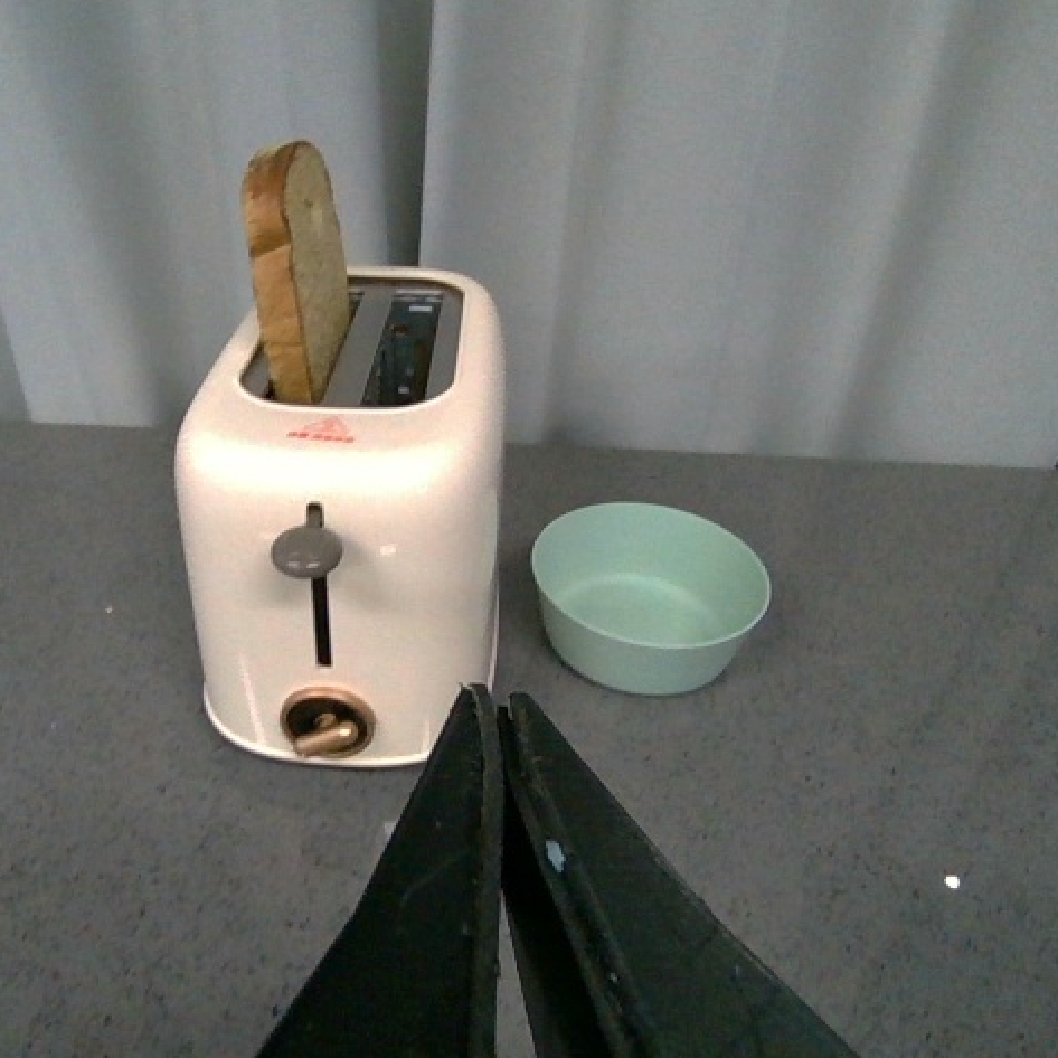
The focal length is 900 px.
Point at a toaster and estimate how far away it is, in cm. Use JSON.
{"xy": [343, 515], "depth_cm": 30.5}
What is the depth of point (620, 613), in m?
0.490
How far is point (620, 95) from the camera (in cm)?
51.1
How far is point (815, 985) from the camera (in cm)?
31.6
